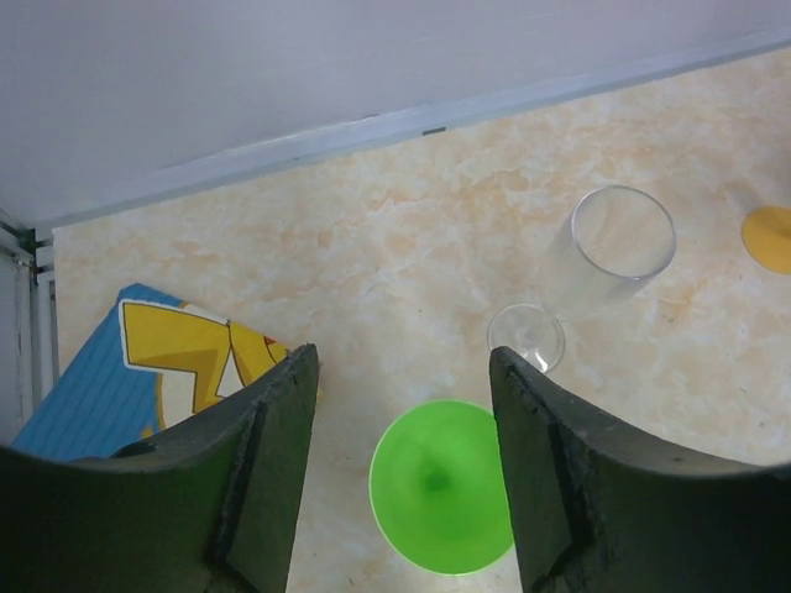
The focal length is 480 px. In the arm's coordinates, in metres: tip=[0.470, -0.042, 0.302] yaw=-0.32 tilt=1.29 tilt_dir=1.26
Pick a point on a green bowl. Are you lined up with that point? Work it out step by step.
Green bowl: at (435, 478)
Where the gripper would land, going straight down: (413, 422)
Gap right in the image ≈ 0.011 m
Gap up in the image ≈ -0.026 m
Image right, in the arm's axes = (cos(yaw), sin(yaw)) = (cos(-0.32), sin(-0.32)) = (0.949, -0.315)
Image up, in the arm's axes = (-sin(yaw), cos(yaw)) = (0.315, 0.949)
Move = gap right × image right + gap up × image up = 0.011 × (0.949, -0.315) + (-0.026) × (0.315, 0.949) = (0.002, -0.028) m
Goal = tip + move = (0.470, -0.042) + (0.002, -0.028) = (0.472, -0.070) m
Length of the move = √(0.002² + (-0.028)²) = 0.028 m
Lined up (within 0.02 m)? 0.028 ≥ 0.02, so no
